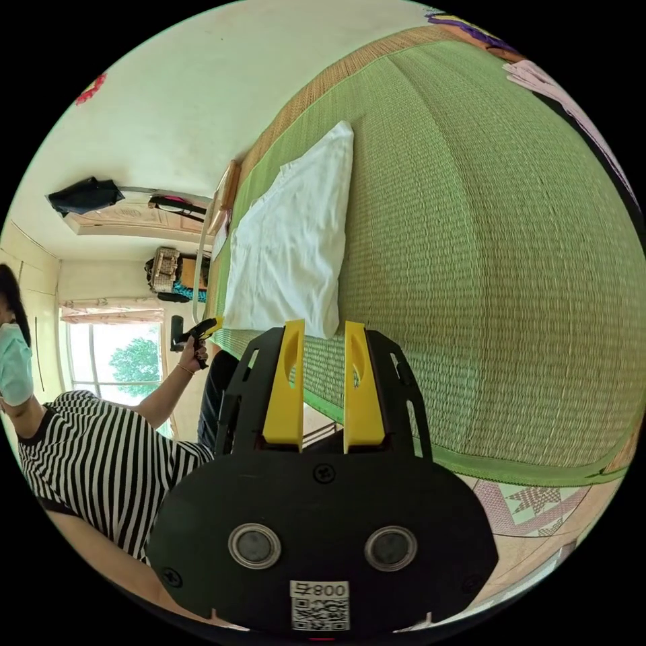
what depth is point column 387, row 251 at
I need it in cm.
17.7 cm.
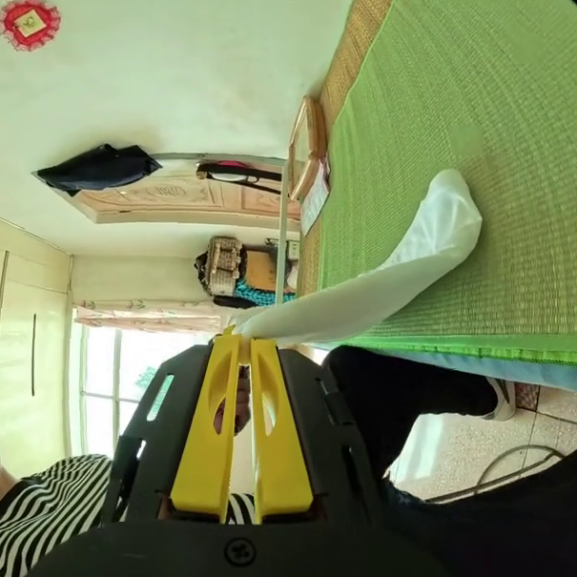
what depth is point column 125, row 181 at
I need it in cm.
124.7 cm.
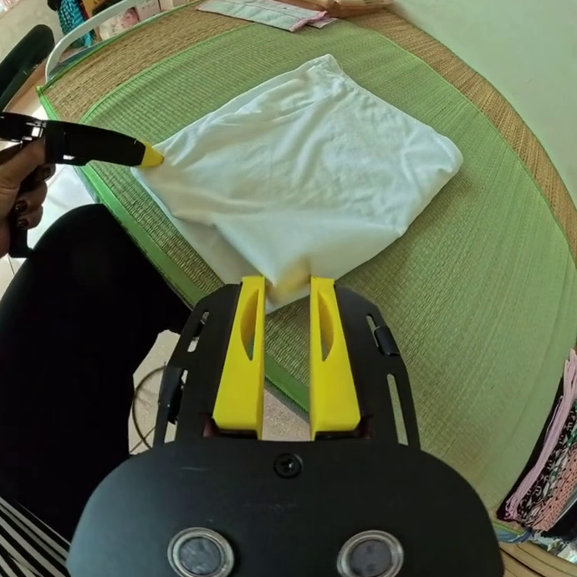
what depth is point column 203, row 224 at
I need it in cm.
21.8 cm.
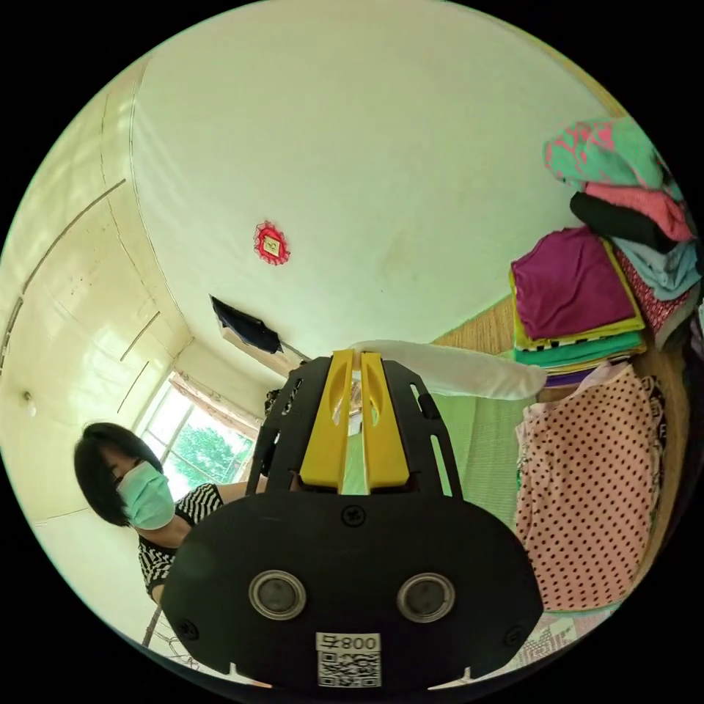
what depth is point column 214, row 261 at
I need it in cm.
125.1 cm.
